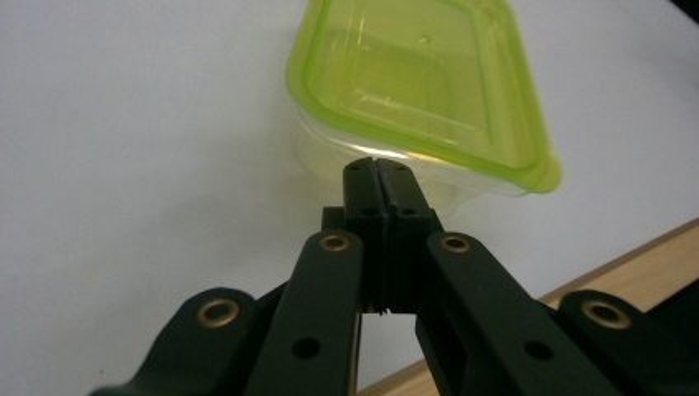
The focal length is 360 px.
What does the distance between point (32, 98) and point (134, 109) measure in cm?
3.6

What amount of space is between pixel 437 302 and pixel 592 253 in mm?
167

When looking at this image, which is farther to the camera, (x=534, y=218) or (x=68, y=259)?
(x=534, y=218)

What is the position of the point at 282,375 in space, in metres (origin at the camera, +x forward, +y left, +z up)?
(0.047, 0.009, -0.023)

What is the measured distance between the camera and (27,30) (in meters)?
0.16

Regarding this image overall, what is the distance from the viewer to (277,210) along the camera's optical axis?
0.15m

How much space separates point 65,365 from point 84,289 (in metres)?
0.02

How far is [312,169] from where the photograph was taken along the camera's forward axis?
16.9cm

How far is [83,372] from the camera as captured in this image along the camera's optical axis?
10.5 cm

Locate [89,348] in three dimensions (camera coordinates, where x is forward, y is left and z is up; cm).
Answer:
(10.8, 7.9, -4.6)

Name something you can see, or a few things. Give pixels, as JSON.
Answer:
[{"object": "green container", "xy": [421, 84]}]

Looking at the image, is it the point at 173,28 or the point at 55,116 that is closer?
the point at 55,116

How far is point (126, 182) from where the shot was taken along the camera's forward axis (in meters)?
0.14

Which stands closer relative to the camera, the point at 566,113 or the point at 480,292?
the point at 480,292

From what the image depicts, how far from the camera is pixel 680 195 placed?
251 millimetres

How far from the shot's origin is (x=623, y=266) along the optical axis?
19.7cm

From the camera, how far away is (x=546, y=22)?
0.34 m

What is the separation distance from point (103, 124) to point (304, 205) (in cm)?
9.0
